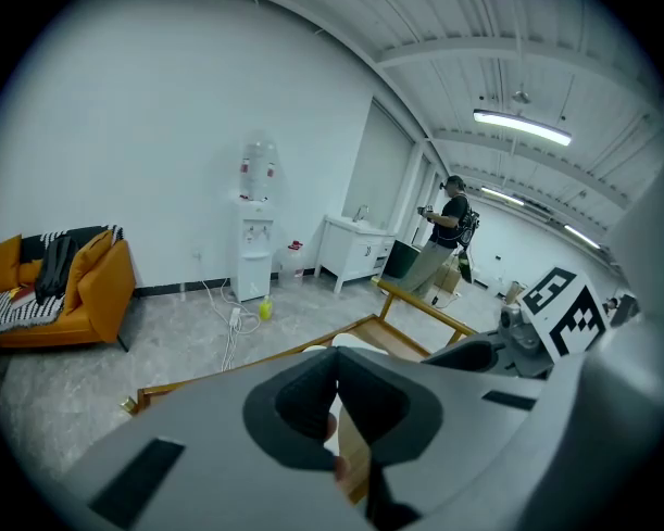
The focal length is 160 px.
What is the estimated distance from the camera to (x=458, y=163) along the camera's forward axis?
10.021 feet

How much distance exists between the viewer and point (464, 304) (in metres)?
2.50

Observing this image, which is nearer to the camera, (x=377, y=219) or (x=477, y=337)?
(x=477, y=337)

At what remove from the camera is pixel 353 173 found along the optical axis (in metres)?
1.92

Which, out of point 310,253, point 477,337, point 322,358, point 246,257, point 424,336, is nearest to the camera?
point 322,358

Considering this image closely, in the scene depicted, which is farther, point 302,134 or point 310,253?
point 310,253

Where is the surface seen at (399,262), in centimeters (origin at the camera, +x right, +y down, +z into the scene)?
(112.0, -5.4, 260.6)

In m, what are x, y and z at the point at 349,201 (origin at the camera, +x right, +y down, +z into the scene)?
(0.230, -0.850, 2.076)

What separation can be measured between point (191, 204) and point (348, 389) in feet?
4.88

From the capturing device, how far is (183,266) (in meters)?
1.10

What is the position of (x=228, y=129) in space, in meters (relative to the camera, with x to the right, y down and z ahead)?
(-0.762, -1.009, 0.882)

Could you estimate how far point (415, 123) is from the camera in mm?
2111

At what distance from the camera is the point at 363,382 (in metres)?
0.07

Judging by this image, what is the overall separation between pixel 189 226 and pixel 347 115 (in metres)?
1.88

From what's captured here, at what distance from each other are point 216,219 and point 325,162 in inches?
46.62

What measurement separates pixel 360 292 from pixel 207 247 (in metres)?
1.73

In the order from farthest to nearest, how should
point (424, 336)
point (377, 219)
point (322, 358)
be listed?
1. point (377, 219)
2. point (424, 336)
3. point (322, 358)

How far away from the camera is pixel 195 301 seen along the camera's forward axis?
3.722 feet

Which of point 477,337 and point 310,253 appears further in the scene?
point 310,253

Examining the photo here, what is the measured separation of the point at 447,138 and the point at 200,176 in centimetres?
364.0

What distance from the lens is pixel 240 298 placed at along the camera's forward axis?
4.279 feet

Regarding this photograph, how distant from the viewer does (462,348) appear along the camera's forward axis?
15.1 cm

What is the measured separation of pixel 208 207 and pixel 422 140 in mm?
3529
